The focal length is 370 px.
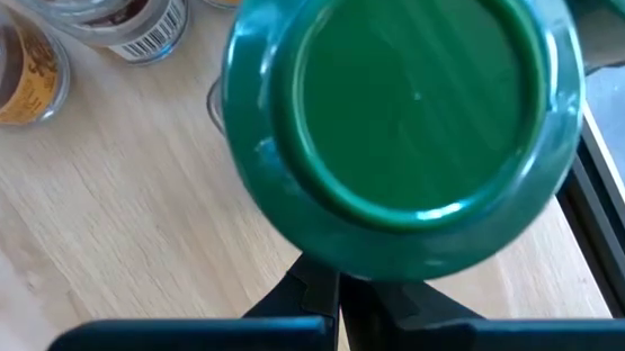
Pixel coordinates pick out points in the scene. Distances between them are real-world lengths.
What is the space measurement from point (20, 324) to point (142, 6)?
0.18 m

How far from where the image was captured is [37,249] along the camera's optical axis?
17.8 cm

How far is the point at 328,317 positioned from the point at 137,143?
114 millimetres

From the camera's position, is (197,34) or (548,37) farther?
(197,34)

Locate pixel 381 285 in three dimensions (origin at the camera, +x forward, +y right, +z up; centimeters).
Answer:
(6.9, 1.3, -2.1)

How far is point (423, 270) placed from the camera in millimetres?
60

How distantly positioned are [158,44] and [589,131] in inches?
8.49

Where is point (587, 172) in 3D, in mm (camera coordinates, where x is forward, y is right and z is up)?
(198, 147, 1)

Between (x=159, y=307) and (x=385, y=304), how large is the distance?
4.59 inches

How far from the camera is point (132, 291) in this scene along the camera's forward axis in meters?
0.14

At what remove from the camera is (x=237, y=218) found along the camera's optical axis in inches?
5.85

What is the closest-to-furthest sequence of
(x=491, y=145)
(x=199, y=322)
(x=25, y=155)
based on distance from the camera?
(x=199, y=322) → (x=491, y=145) → (x=25, y=155)

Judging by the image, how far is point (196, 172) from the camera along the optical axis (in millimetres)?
144

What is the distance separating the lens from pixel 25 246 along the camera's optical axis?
0.580 feet

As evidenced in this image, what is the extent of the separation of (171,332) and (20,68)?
11.3cm

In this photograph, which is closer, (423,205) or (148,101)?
(423,205)

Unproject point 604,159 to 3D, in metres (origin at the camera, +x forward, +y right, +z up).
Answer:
(0.202, 0.159, 0.009)

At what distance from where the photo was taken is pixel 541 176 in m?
0.06

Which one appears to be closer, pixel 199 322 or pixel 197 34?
pixel 199 322

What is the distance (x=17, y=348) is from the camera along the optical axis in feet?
0.59

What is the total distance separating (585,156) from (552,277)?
0.07 meters

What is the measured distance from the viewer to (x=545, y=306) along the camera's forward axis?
17.6 cm

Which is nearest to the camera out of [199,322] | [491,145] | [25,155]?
[199,322]
